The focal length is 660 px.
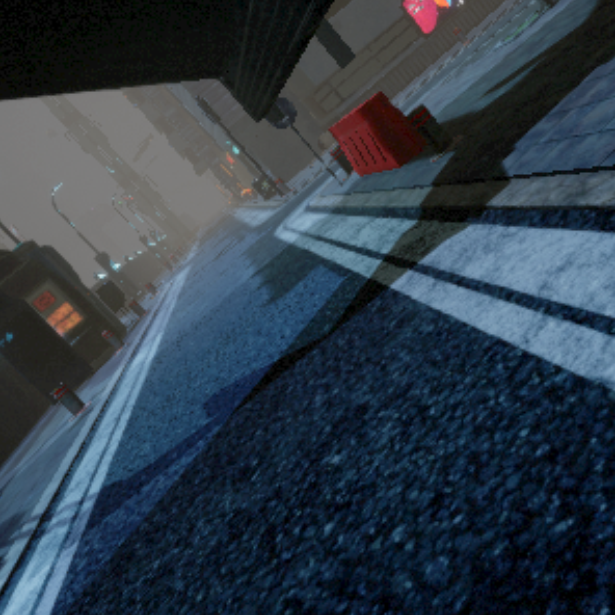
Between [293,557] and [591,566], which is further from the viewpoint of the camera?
[293,557]

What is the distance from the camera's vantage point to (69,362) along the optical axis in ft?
55.4

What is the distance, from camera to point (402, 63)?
73.4 feet

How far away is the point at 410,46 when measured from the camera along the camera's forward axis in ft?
73.4

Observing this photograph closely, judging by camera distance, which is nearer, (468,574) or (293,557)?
(468,574)

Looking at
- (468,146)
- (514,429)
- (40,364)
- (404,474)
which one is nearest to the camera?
(514,429)

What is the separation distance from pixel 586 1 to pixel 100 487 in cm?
816

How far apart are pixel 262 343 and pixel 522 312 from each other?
3.57 meters

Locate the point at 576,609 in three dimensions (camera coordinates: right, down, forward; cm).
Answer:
(61, 66, 154)

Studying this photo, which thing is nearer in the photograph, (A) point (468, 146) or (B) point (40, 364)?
(A) point (468, 146)

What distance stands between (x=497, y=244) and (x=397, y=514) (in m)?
1.84

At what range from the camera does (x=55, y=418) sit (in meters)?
14.8

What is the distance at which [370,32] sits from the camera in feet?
72.5

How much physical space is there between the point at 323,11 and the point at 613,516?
3218 millimetres

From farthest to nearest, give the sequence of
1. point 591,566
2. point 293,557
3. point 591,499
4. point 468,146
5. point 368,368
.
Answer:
point 468,146
point 368,368
point 293,557
point 591,499
point 591,566

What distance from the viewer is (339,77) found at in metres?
22.6

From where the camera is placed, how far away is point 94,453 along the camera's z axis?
7.89m

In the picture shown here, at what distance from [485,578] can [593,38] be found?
5809mm

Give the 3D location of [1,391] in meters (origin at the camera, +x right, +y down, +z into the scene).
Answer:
(-6.93, 1.74, 17.06)

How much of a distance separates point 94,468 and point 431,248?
4.34m

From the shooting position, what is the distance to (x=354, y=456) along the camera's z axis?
3.00 meters

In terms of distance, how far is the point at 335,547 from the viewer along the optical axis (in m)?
2.55

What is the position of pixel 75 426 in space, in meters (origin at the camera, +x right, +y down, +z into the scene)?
(-3.40, 1.68, 11.10)
